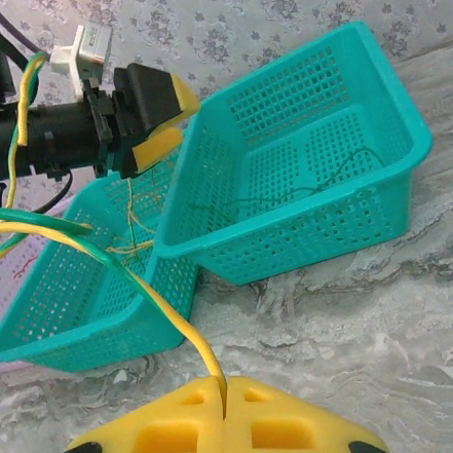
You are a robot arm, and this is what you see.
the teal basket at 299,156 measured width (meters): 0.261
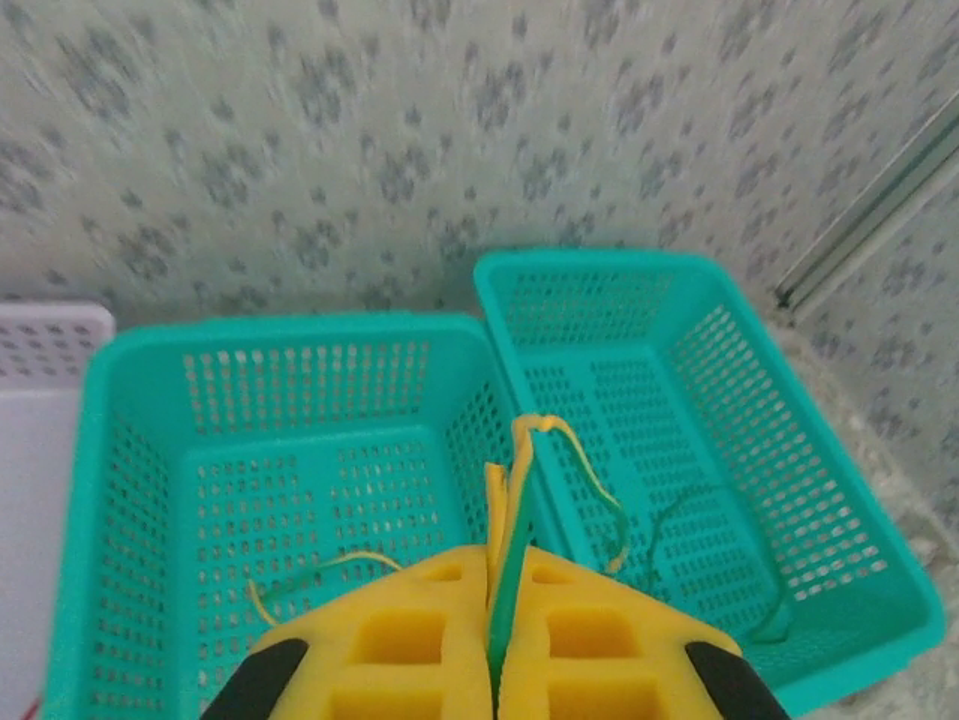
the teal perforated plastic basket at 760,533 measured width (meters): 0.174
